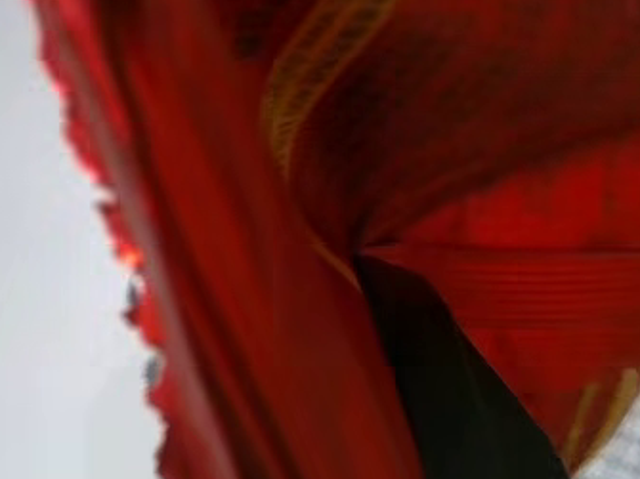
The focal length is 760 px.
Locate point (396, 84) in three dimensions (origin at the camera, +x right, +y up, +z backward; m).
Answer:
(0.007, 0.015, -0.074)

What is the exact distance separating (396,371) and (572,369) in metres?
0.058

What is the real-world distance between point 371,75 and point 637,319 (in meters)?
0.074

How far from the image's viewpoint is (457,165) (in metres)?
0.091

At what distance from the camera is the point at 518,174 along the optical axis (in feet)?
0.326

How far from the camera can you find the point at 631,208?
11.4cm

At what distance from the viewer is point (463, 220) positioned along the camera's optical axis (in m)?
0.101

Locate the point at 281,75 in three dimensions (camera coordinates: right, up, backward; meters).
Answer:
(-0.003, 0.015, -0.067)

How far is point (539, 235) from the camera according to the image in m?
0.106

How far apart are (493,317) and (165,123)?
0.067 meters

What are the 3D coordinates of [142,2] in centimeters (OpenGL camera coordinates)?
(-1.2, 1.6, -5.1)

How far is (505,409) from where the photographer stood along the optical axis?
0.069 m

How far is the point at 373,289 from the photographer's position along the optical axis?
0.245 feet

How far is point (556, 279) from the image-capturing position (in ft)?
0.360

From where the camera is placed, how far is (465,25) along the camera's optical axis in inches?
2.79
